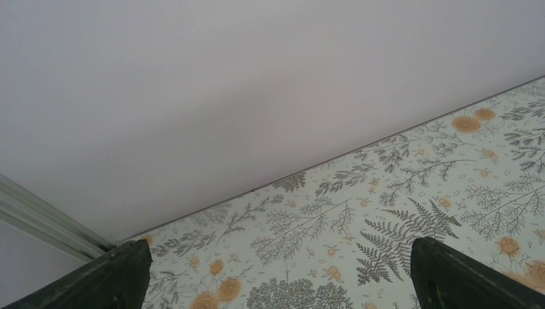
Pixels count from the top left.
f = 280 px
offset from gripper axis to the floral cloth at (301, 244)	3.5 cm right / 20.9 cm down
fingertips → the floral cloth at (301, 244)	31.2 cm
